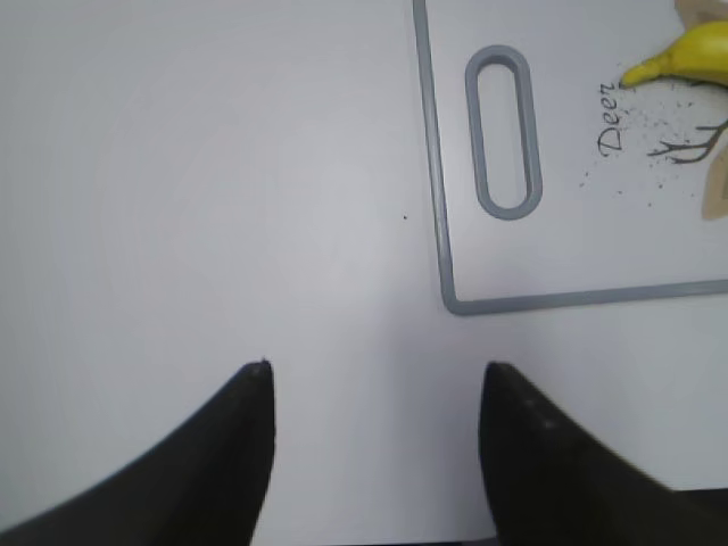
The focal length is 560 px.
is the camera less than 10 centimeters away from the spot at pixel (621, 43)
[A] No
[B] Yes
A
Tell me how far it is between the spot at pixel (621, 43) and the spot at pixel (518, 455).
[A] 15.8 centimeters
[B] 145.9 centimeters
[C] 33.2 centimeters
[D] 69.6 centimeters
C
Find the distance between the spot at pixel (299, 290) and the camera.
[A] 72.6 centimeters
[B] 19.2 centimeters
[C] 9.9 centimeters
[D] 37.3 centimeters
D
